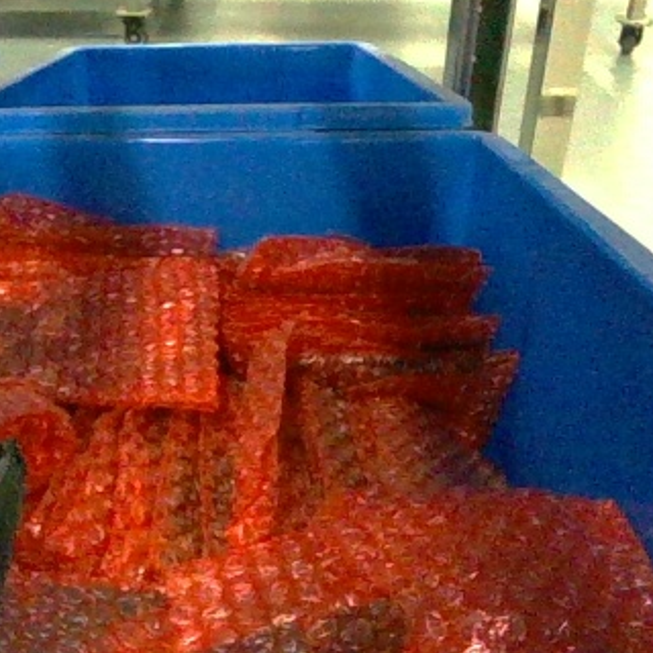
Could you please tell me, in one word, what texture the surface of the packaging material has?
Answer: Bubbled
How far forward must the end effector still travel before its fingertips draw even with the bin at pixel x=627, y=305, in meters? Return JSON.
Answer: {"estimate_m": 0.186}
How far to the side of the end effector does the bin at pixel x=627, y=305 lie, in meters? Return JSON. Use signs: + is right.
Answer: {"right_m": 0.121}
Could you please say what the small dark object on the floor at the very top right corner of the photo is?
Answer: A caster wheel
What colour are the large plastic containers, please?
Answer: Bright blue
